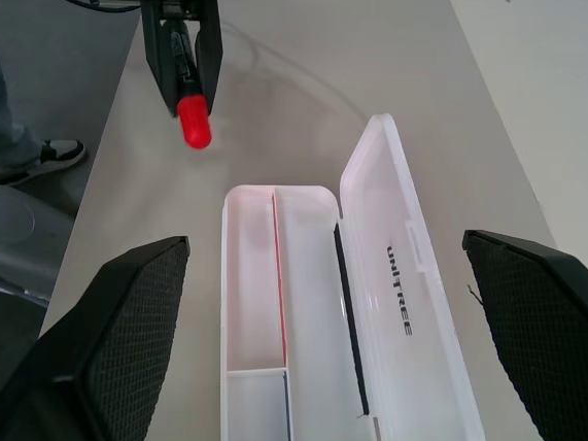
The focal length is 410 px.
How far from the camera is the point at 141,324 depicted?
71mm

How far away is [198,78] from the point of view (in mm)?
254

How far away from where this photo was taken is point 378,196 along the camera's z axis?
25.3 centimetres

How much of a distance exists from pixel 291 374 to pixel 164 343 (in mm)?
207

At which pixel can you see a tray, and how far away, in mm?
(310, 307), 300 mm

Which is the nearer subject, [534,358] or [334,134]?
[534,358]

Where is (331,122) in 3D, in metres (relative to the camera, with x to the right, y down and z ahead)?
(0.035, -0.093, 0.381)

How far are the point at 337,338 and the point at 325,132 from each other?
0.608 ft

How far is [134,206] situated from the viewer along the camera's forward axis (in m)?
0.319

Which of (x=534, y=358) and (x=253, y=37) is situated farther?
(x=253, y=37)

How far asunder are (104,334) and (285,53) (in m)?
0.404

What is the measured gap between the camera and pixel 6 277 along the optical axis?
1.437ft

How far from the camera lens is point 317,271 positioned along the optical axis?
1.030 ft

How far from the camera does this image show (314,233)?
1.076 ft

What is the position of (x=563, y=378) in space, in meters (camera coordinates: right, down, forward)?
(0.044, 0.026, 0.067)

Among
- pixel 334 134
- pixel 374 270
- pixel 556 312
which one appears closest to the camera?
pixel 556 312

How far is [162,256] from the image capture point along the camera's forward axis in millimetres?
83

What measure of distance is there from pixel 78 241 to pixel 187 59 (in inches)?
6.06
